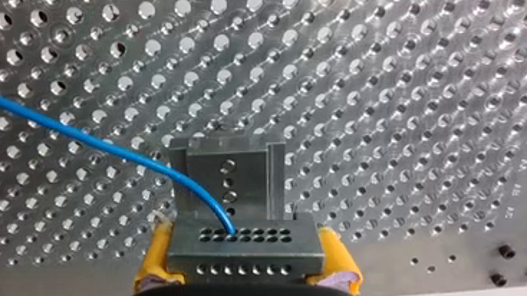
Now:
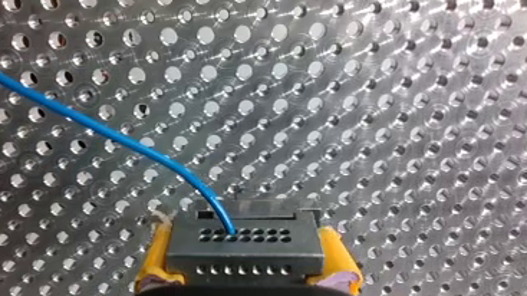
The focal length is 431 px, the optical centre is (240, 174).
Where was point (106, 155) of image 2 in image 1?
[86, 95]
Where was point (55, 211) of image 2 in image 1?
[42, 152]
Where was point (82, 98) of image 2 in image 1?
[58, 39]
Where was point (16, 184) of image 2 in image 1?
[2, 127]
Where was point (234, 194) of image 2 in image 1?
[214, 130]
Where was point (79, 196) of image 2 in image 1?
[64, 136]
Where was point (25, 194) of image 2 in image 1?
[11, 136]
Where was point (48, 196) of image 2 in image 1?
[33, 137]
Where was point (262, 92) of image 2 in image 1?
[237, 26]
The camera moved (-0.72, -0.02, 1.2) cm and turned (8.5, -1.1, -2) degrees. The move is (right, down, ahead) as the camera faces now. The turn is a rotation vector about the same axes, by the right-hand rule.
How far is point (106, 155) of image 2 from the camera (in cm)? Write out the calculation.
Same point in image 1: (86, 95)
Lens distortion: small
Without the rotation = (86, 95) rotated by (-8.5, 1.1, 2) degrees = (99, 155)
Parallax in x = 99 - 106 = -7 px, too small to triangulate
Depth by eye ≈ 25.7 cm
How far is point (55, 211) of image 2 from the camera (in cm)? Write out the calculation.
Same point in image 1: (42, 152)
Lens distortion: small
Without the rotation = (42, 152) rotated by (-8.5, 1.1, 2) degrees = (51, 209)
Parallax in x = 51 - 55 = -4 px, too small to triangulate
Depth by eye ≈ 27.1 cm
